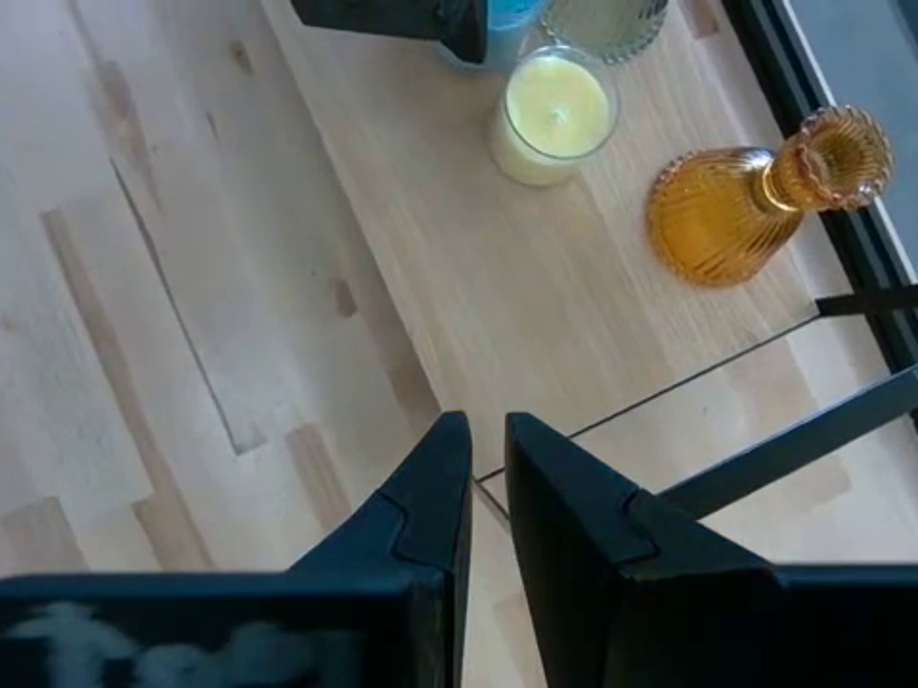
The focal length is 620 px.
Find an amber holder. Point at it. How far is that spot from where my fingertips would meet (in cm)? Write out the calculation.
Where the fingertips would meet: pixel (500, 444), depth ≈ 10.9 cm
Amber holder: pixel (750, 192), depth ≈ 26.5 cm
Ahead = object depth − fingertip depth = 26.5 − 10.9 = 15.6 cm
Right of the fingertips ≈ 12.3 cm
Down from the fingertips ≈ -8.1 cm
Straight-line distance = √(ahead² + right² + down²) = √(15.6² + 12.3² + (-8.1)²) = 21.5 cm
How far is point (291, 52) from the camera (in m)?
0.29
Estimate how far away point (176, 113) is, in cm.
32.9
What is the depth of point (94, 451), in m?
0.31
